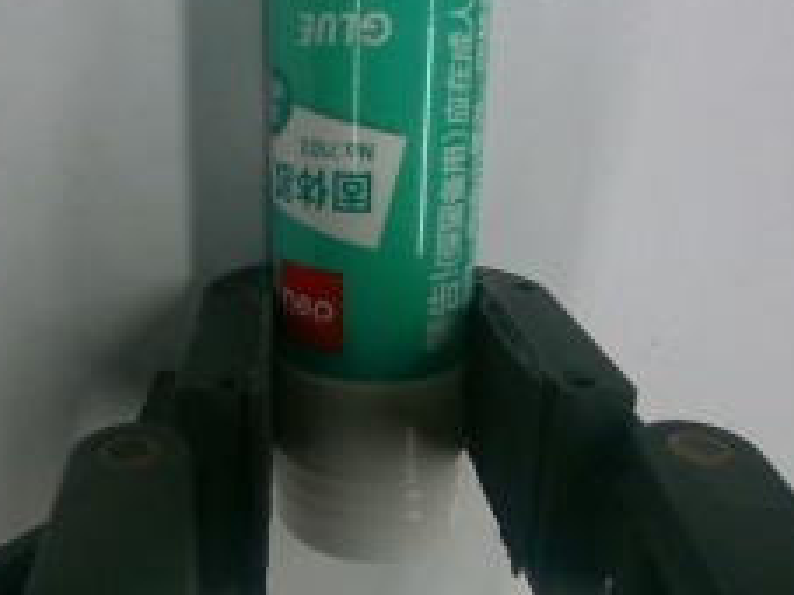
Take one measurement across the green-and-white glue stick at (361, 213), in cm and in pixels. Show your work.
Physical span ≈ 2.0 cm
Edge pixels: (274, 213), (473, 213)
Span in pixels = 473 − 274 = 199 px
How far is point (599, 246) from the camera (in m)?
0.128
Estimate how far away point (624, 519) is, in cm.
6.6
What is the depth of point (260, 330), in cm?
7.6
